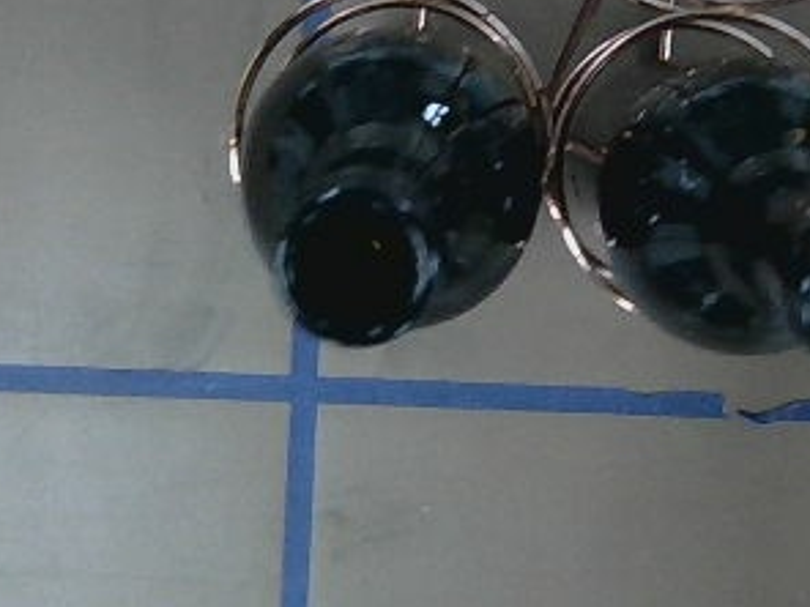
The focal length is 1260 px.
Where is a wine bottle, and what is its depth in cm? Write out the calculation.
Position in the image: (430, 118)
Edge pixels: (253, 224), (541, 120)
Apparent size = √((541 − 253)² + (224 − 120)²) = 306 px
True size ≈ 7.0 cm
Distance from the camera = focal length × true size / apparent size = 1260 × 7.0 / 306 = 28.8 cm
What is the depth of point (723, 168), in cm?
28.5
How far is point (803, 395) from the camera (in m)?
0.468
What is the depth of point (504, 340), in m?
0.461
